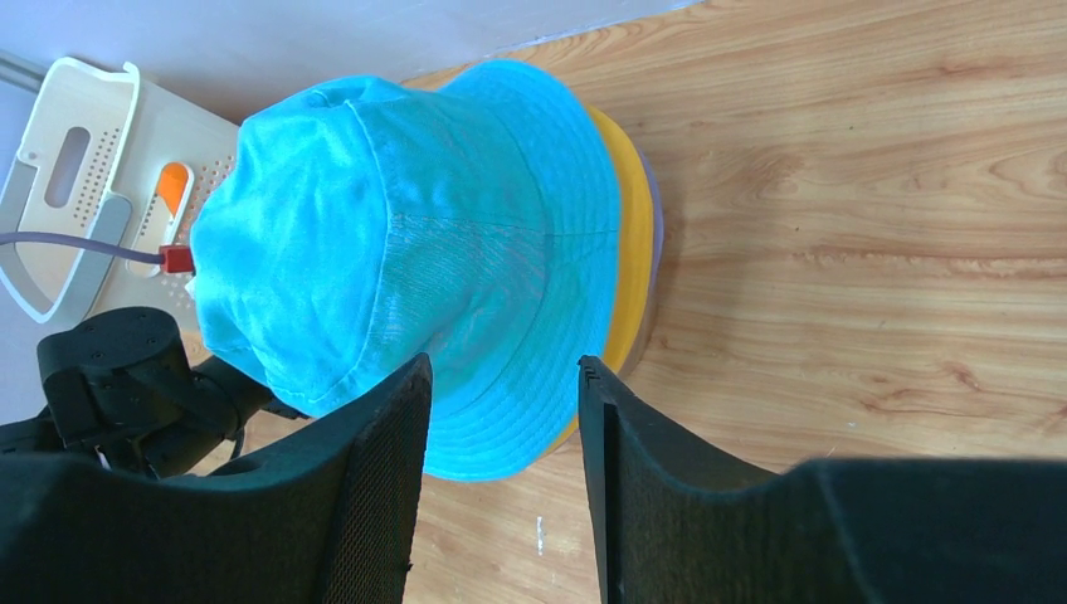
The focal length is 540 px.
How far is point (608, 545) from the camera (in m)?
0.10
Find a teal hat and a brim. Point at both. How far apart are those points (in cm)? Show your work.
Teal hat: pixel (405, 229), depth ≈ 20.8 cm
Brim: pixel (495, 433), depth ≈ 27.6 cm
Gap across the image ≈ 10.0 cm
Depth gap = 27.6 - 20.8 = 6.8 cm
Distance = √(gap across the image² + depth gap²) = √(10.0² + 6.8²) = 12.1 cm
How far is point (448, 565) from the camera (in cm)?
42.8
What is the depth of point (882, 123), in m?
0.32
